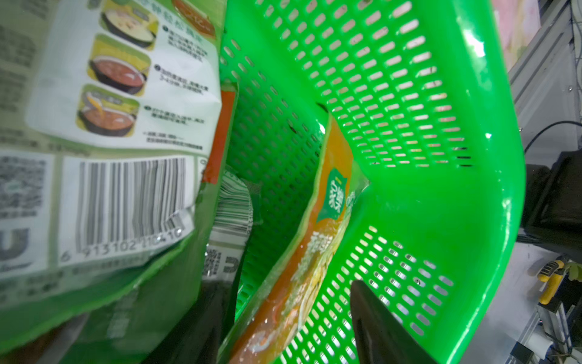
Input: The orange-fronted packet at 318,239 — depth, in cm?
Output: Roughly 9.1 cm from the viewpoint.
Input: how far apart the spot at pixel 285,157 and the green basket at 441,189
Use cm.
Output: About 11.5 cm.
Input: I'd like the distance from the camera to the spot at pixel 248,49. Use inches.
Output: The camera is 5.3 in from the spot at pixel 248,49.
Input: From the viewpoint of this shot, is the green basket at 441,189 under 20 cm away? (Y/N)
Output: Y
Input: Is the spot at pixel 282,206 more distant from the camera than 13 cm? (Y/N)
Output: Y
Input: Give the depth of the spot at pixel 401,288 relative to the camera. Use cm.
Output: It's about 15.3 cm away.
